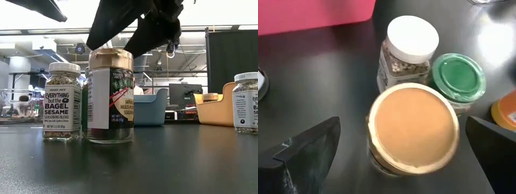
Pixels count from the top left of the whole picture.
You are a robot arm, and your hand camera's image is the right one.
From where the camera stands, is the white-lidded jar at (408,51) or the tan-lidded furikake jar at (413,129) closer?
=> The tan-lidded furikake jar
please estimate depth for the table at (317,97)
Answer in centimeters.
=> 22.7 centimeters
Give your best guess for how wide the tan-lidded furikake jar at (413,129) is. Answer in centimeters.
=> 5.8 centimeters
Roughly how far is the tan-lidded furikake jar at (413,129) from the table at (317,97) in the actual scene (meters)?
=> 0.161 meters
